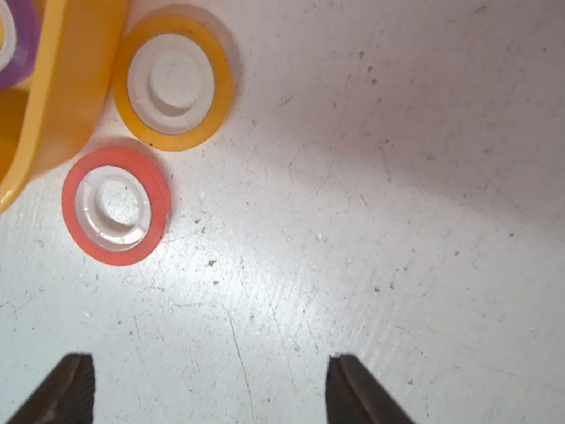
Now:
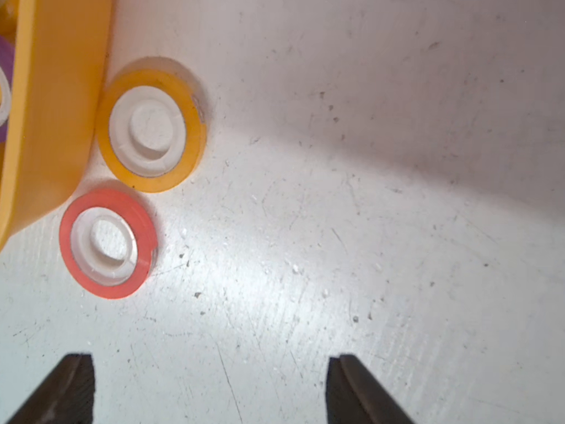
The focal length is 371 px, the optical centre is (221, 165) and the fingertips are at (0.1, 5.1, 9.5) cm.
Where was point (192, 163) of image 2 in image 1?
[218, 122]
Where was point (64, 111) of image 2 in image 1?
[88, 51]
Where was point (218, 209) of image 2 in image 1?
[241, 172]
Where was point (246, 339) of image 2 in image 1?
[260, 309]
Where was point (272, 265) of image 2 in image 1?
[294, 232]
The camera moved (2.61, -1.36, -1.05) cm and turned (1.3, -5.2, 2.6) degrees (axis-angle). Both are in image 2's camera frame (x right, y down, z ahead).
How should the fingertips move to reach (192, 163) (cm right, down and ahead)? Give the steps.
Match in image 1: (218, 122)
Lens distortion: small
Without the rotation = (218, 122) rotated by (-1.3, 5.2, -2.6) degrees = (250, 130)
Parallax in x = 250 - 192 = 58 px
Pixels from centre = 250 - 221 = 29 px
Depth = (focal length * move right - pixels from centre * move ahead) / parallax = (371 * 2.61 - 29 * (-1.05)) / 58 = (968.31 - (-30.45)) / 58 = 998.76 / 58 = 17.2 cm
Right of the camera = (x - centre x) * depth / focal length = (192 - 221) * 17.2 / 371 = -1.3 cm
Down from the camera = (y - centre y) * depth / focal length = (163 - 165) * 17.2 / 371 = -0.1 cm
Offset = (right, down, depth) - fingertips = (-1.3, -0.1, 17.2) - (0.1, 5.1, 9.5) = (-1.4, -5.2, 7.7) cm
Would the fingertips close on that exact spot? no
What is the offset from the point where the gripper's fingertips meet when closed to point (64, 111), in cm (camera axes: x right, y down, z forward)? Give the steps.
Match in image 1: (88, 51)
Lens distortion: small
Without the rotation = (88, 51) rotated by (-1.3, 5.2, -2.6) degrees = (121, 68)
Parallax in x = 121 - 64 = 57 px
Pixels from centre = 121 - 221 = -100 px
Depth = (focal length * move right - pixels from centre * move ahead) / parallax = (371 * 2.61 - (-100) * (-1.05)) / 57 = (968.31 - 105) / 57 = 863.31 / 57 = 15.1 cm
Right of the camera = (x - centre x) * depth / focal length = (64 - 221) * 15.1 / 371 = -6.4 cm
Down from the camera = (y - centre y) * depth / focal length = (111 - 165) * 15.1 / 371 = -2.2 cm
Offset = (right, down, depth) - fingertips = (-6.4, -2.2, 15.1) - (0.1, 5.1, 9.5) = (-6.5, -7.3, 5.6) cm
Would the fingertips close on that exact spot? no
